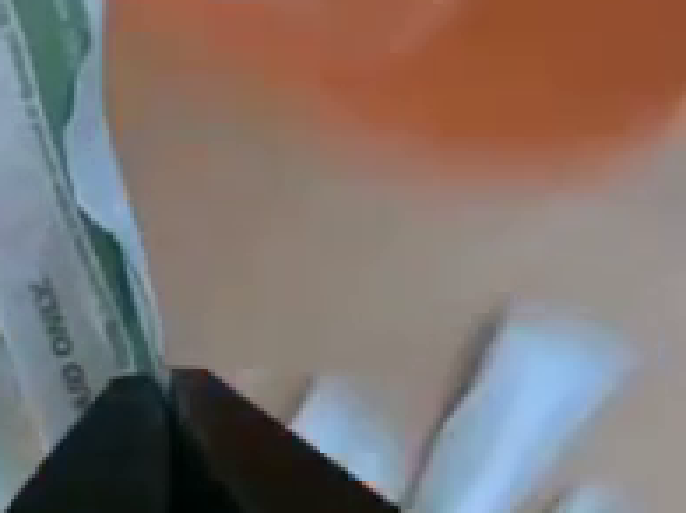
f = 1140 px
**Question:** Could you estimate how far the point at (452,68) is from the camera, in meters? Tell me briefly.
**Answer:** Its depth is about 0.252 meters.

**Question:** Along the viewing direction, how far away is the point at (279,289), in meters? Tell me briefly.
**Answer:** Looks like 0.255 meters.

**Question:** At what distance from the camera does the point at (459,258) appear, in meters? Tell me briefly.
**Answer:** Around 0.263 meters.

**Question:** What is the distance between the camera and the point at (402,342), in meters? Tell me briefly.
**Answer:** Approximately 0.264 meters.

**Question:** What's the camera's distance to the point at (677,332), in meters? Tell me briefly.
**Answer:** Depth: 0.279 meters.

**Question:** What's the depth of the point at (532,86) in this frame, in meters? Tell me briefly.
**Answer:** Approximately 0.258 meters.

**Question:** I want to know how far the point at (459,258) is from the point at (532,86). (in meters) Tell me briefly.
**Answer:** ~0.040 meters

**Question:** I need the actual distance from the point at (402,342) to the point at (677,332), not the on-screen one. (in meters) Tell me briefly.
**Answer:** It comes to 0.061 meters.

